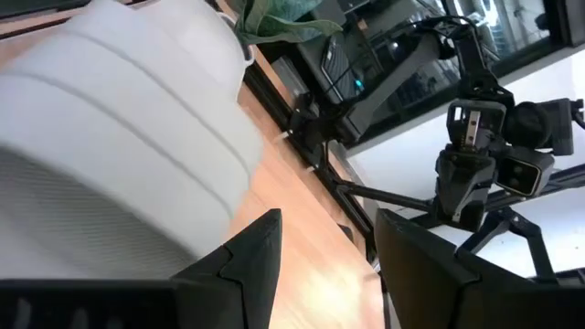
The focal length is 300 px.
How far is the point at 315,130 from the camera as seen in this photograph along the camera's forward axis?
2.210ft

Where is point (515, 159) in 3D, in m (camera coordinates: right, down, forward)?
(0.279, -0.010, 0.372)

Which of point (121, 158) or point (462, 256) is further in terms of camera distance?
point (121, 158)

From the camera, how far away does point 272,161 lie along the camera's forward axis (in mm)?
284

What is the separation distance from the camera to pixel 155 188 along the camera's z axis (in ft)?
0.37

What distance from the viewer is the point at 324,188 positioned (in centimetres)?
74.8

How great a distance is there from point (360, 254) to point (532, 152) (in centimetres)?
25.7

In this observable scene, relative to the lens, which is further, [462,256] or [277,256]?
[277,256]

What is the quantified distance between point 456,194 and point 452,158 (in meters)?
0.04

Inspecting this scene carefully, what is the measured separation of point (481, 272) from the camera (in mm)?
59

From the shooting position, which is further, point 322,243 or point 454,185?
point 454,185

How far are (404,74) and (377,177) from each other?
3.10 metres

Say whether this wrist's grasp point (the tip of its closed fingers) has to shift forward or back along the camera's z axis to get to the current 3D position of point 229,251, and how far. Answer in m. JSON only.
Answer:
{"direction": "back", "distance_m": 0.040}

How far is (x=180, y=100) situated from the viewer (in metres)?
0.12

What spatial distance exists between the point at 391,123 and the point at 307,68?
2.80m

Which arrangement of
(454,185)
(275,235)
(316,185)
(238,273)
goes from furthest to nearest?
(316,185), (454,185), (275,235), (238,273)

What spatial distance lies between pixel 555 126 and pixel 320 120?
40.6cm

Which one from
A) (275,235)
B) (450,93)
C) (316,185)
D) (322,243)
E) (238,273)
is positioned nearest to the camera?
(238,273)

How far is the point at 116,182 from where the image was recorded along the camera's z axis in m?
0.10

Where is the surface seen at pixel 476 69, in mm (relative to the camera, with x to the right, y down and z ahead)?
(310, -167, 501)

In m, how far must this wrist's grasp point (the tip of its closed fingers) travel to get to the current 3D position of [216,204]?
0.05

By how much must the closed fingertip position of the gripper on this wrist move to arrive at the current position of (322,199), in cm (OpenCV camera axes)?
(5.5, 5.8, 60.4)

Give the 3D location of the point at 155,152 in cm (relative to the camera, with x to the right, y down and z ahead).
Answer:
(-5.4, -0.6, 11.4)

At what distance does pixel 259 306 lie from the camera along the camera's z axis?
7.3cm

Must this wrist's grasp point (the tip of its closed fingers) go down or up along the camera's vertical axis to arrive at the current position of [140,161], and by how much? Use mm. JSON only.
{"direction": "up", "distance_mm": 21}

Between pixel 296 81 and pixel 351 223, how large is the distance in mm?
444

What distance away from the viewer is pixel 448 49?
2.026 feet
